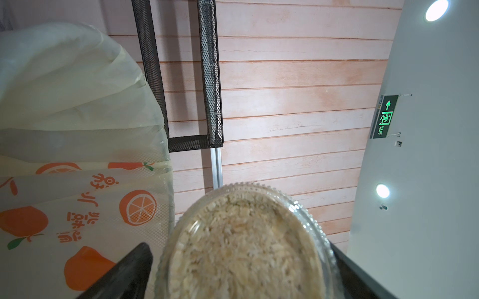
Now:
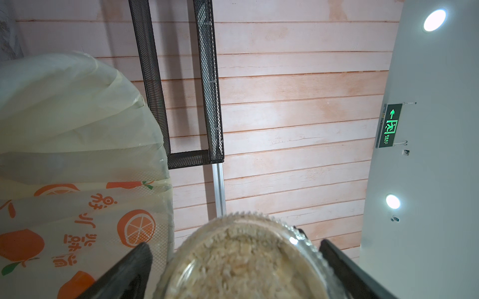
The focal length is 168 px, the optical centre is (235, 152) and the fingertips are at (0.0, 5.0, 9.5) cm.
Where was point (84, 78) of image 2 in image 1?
[90, 51]
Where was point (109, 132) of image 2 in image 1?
[111, 111]
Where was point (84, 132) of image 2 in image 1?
[85, 110]
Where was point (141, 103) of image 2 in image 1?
[142, 82]
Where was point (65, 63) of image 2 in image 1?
[74, 32]
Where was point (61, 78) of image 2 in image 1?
[70, 49]
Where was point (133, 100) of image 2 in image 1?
[135, 78]
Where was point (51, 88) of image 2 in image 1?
[60, 58]
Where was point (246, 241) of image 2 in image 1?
[244, 206]
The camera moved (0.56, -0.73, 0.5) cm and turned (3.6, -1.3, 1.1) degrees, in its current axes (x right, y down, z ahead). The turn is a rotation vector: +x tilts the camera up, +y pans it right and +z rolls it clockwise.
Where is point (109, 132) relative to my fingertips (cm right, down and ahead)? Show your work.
In image 1: (111, 111)
Lens distortion: small
Corrected for the turn = (111, 111) rotated by (-3.6, 1.3, -1.1) degrees = (118, 125)
Disparity in x = 118 - 109 = 9 px, too small to triangulate
Depth by eye ~ 17.8 cm
Right of the camera = (x - centre x) * depth / focal length = (109 - 235) * 17.8 / 168 = -13.4 cm
Down from the camera = (y - centre y) * depth / focal length = (132 - 152) * 17.8 / 168 = -2.1 cm
From the fingertips = (right, down, depth) - fingertips = (-13.4, -2.1, 17.8) - (0.0, 5.0, 9.5) = (-13.4, -7.1, 8.3) cm
Would closing now pinch that exact spot? no
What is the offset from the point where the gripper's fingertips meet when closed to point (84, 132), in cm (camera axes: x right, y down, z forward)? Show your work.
In image 1: (85, 110)
Lens distortion: small
Corrected for the turn = (85, 110) rotated by (-3.6, 1.3, -1.1) degrees = (93, 124)
Disparity in x = 93 - 84 = 9 px, too small to triangulate
Depth by eye ~ 17.0 cm
Right of the camera = (x - centre x) * depth / focal length = (84 - 235) * 17.0 / 168 = -15.3 cm
Down from the camera = (y - centre y) * depth / focal length = (132 - 152) * 17.0 / 168 = -2.0 cm
From the fingertips = (right, down, depth) - fingertips = (-15.3, -2.0, 17.0) - (0.0, 5.0, 9.5) = (-15.3, -7.0, 7.5) cm
Would closing now pinch that exact spot? no
